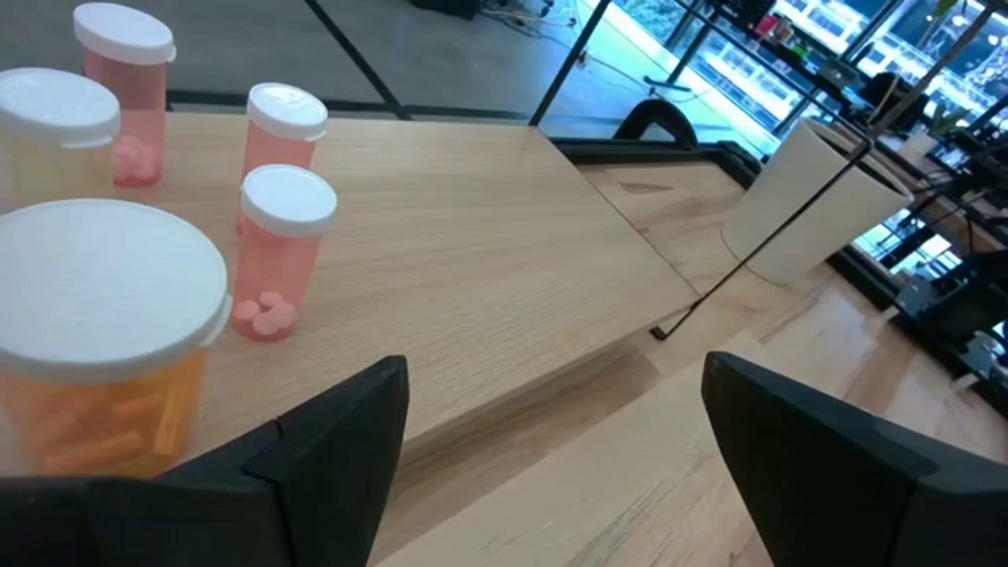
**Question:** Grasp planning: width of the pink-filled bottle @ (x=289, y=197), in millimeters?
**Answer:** ~23 millimeters

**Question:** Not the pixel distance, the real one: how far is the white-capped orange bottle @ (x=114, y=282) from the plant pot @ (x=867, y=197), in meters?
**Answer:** ~0.569 meters

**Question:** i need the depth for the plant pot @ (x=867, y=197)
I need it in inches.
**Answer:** ~18.8 inches

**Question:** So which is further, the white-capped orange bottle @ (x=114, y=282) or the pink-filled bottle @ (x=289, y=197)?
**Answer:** The pink-filled bottle

